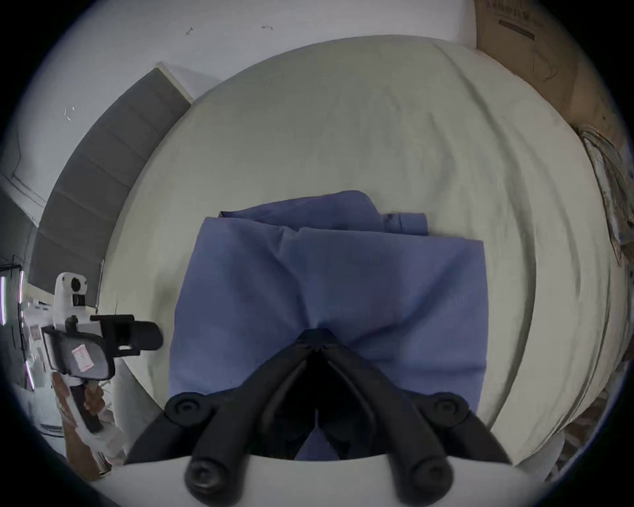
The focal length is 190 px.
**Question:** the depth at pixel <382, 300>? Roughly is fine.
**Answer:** Roughly 10 centimeters.

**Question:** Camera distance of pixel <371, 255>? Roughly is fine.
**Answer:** Approximately 11 centimeters.

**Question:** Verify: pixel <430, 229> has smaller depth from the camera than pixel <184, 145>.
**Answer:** Yes.

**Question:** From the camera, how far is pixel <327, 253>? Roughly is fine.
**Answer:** Somewhere near 12 centimeters.

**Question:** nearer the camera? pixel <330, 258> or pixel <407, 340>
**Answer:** pixel <407, 340>

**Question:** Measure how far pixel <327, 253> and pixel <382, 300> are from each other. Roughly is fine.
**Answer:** Somewhere around 4 centimeters.

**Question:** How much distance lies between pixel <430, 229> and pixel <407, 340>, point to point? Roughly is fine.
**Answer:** ~8 centimeters

